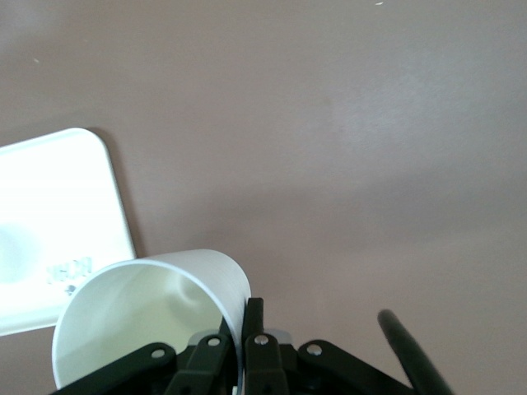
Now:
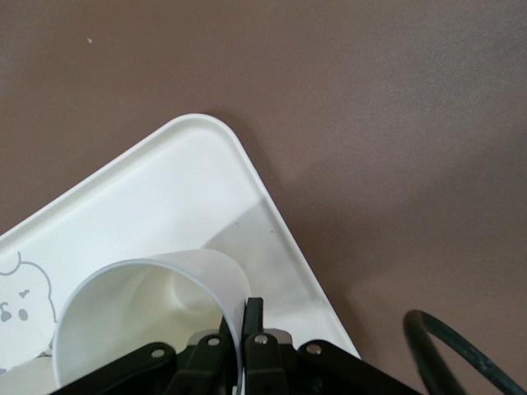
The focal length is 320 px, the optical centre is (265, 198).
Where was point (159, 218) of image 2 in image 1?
[54, 178]
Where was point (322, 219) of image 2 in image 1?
[142, 204]
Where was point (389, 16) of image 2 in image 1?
[200, 109]
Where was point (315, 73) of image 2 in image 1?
[157, 126]
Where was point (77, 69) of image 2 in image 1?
[23, 74]
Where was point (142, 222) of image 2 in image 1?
[43, 178]
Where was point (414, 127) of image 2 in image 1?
[198, 170]
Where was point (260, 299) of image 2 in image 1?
on the gripper
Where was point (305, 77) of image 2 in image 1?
[151, 126]
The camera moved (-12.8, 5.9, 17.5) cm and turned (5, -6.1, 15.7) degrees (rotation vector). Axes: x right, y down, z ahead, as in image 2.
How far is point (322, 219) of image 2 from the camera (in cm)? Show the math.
Same point in image 1: (142, 204)
Lens distortion: small
With the camera's turn undone = (142, 204) rotated by (-5, 6.1, -15.7) degrees = (188, 259)
Disparity in x = 188 - 322 = -134 px
Pixels from centre = 188 - 265 = -77 px
Depth = (focal length × move right - pixels from centre × move ahead) / disparity = (320 × (-12.8) - (-77) × 17.5) / (-134) = (-4096 - (-1347.5)) / (-134) = -2748.5 / (-134) = 20.5 cm
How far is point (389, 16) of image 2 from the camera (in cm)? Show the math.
Same point in image 1: (200, 109)
Lens distortion: small
With the camera's turn undone = (200, 109) rotated by (-5, 6.1, -15.7) degrees = (218, 155)
Disparity in x = 218 - 389 = -171 px
Pixels from centre = 218 - 265 = -47 px
Depth = (focal length × move right - pixels from centre × move ahead) / disparity = (320 × (-12.8) - (-47) × 17.5) / (-171) = (-4096 - (-822.5)) / (-171) = -3273.5 / (-171) = 19.1 cm
